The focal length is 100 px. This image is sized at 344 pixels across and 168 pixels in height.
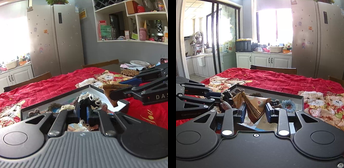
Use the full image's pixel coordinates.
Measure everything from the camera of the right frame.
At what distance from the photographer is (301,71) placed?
1408 millimetres

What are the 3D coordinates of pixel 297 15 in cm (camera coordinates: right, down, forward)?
(58.0, -102.1, 108.5)

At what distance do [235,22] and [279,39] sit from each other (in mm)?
1256

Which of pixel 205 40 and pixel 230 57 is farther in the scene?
pixel 205 40

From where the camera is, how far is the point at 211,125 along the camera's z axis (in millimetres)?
63

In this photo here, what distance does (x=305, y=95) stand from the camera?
43.0cm

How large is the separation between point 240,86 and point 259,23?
2.362 metres

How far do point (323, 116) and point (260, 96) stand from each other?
267 mm

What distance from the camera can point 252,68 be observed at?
96.3cm

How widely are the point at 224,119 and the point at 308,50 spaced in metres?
1.487

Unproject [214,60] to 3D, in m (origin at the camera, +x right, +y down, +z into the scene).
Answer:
(-0.974, -0.501, 1.860)

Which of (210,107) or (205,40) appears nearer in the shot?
(210,107)

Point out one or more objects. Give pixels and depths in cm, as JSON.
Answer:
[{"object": "red quilted cloth", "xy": [282, 81], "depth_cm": 58.3}, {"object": "tan triangular pouch", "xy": [255, 104], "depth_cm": 13.3}, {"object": "tray", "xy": [300, 97], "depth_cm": 36.0}]

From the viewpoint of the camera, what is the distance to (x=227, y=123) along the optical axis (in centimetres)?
6.7

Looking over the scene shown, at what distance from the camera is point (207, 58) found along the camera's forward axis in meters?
2.506

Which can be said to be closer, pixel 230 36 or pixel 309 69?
pixel 309 69

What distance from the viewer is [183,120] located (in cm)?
25.6

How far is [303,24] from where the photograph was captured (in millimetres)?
1119
